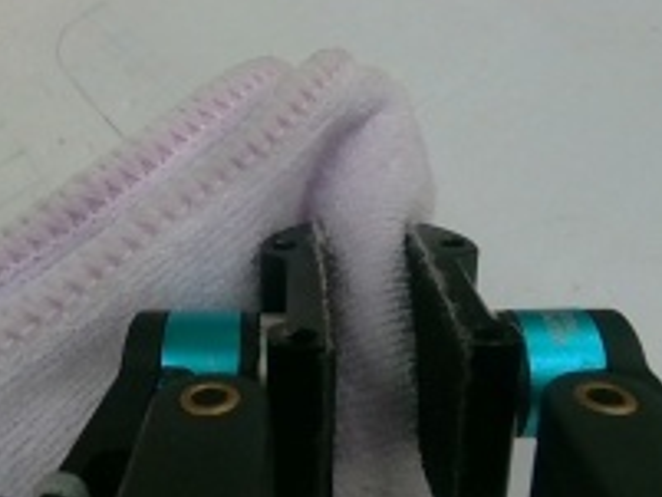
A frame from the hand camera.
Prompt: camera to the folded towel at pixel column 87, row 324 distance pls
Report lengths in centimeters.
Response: 12.2 centimeters

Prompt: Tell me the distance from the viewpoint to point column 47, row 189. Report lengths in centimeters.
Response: 24.6 centimeters

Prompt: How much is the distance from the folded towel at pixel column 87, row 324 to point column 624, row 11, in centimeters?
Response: 24.1 centimeters

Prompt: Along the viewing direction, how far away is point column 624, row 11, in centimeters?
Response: 27.8 centimeters

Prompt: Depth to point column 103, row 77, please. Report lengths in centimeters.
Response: 28.1 centimeters

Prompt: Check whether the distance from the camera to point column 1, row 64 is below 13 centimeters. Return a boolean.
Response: false

